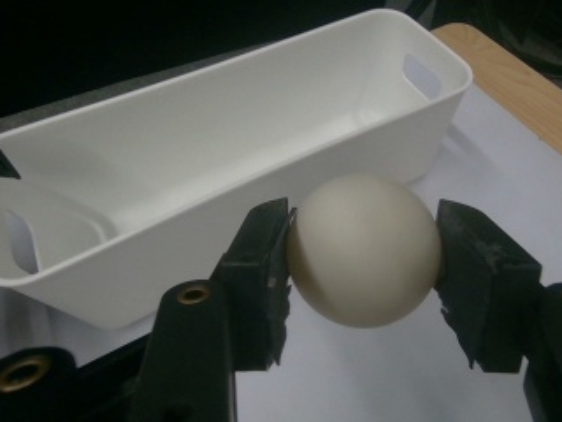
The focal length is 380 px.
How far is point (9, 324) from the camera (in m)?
0.246
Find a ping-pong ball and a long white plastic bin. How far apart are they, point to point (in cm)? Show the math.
Ping-pong ball: pixel (362, 241), depth ≈ 9.0 cm
Long white plastic bin: pixel (148, 167), depth ≈ 26.8 cm
Offset across the image ≈ 13.8 cm
Depth offset = 26.8 - 9.0 = 17.8 cm
Distance = sqrt(offset across the image^2 + depth offset^2) = sqrt(13.8^2 + 17.8^2) = 22.5 cm
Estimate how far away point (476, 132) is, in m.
0.340
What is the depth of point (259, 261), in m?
0.077
